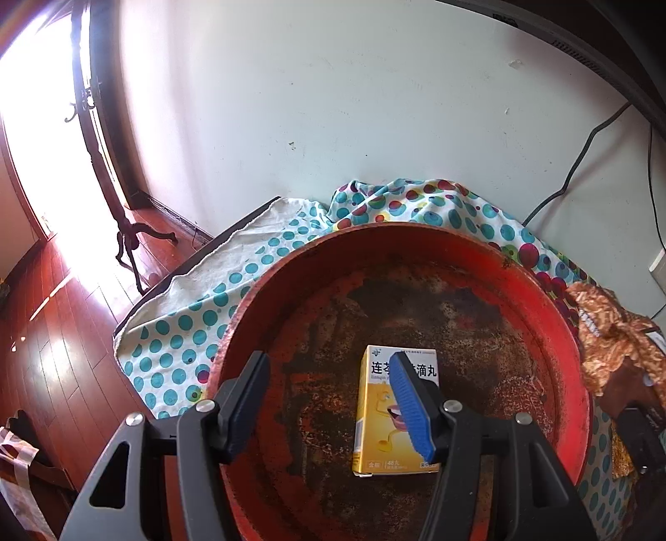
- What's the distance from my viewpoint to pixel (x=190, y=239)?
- About 1.175 m from the camera.
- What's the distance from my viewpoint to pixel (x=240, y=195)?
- About 0.706 m from the camera.
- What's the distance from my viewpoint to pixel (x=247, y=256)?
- About 0.462 m from the camera.
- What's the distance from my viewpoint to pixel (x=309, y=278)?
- About 0.227 m from the camera.
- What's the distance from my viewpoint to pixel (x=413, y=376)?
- About 0.092 m from the camera.
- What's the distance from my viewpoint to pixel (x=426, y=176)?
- About 0.370 m from the camera.
